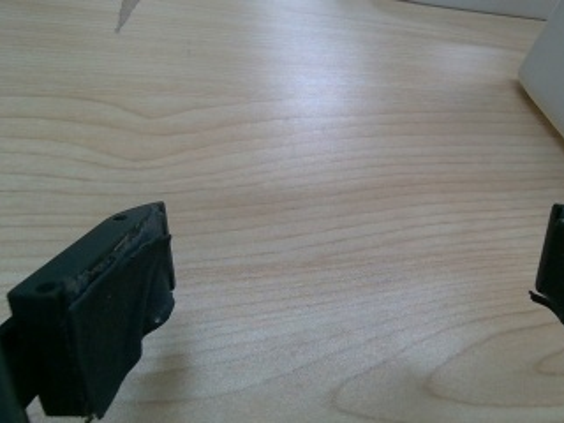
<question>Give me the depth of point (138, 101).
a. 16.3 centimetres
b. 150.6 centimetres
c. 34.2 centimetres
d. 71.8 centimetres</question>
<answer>a</answer>
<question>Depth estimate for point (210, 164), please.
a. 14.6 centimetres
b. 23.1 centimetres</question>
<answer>a</answer>
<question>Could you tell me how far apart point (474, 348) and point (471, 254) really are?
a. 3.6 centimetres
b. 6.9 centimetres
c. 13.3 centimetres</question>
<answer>a</answer>
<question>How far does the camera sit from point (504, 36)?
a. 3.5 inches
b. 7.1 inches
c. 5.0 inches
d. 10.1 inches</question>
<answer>d</answer>
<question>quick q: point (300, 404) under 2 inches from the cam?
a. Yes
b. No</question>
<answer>b</answer>
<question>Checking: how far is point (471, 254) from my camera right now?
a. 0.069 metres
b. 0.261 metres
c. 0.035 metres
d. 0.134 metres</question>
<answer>d</answer>
